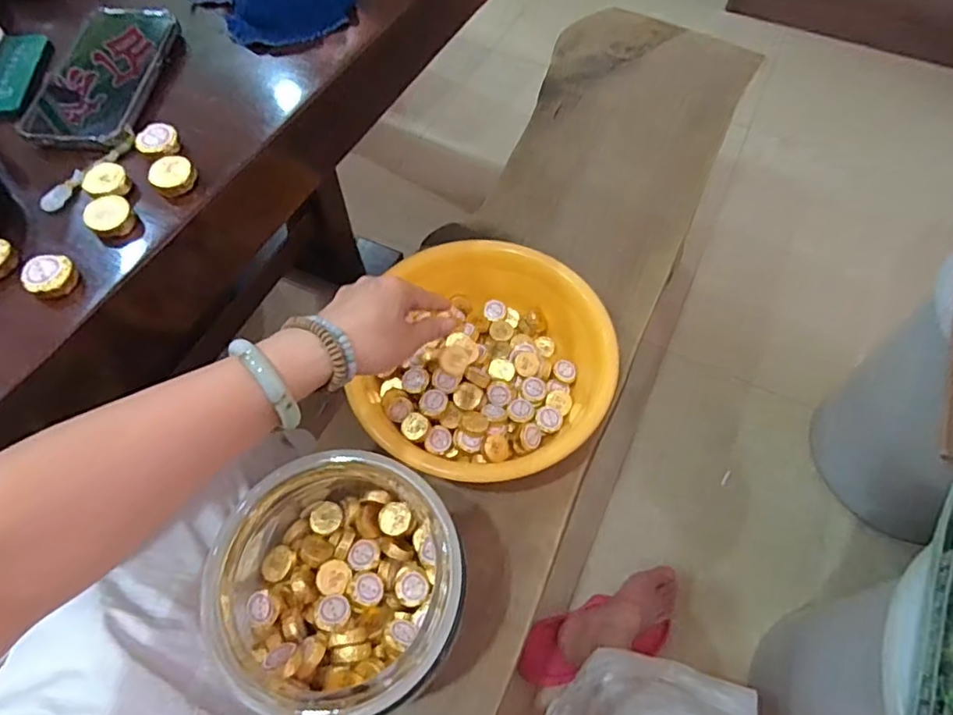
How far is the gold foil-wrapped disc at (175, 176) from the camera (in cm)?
41.7
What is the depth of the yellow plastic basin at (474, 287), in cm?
61.1
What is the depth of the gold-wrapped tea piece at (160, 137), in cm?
43.3
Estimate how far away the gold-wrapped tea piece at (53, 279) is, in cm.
37.2
